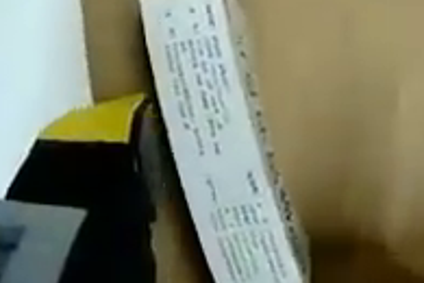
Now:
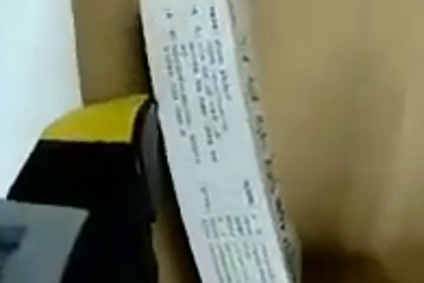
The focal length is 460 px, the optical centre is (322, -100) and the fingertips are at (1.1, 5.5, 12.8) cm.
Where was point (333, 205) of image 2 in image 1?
[336, 196]
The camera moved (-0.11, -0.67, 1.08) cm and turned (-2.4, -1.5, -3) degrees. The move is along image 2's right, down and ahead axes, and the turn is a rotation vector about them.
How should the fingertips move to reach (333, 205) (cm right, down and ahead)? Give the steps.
In image 1: (336, 196)
Lens distortion: too large to triangulate
Depth by eye ≈ 16.0 cm
Right of the camera ≈ 0.5 cm
Down from the camera ≈ 12.7 cm
From the fingertips = (right, down, depth) − fingertips = (0.5, 12.7, 16.0) − (1.1, 5.5, 12.8) = (-0.6, 7.2, 3.2) cm
Would closing now pinch that exact spot? no
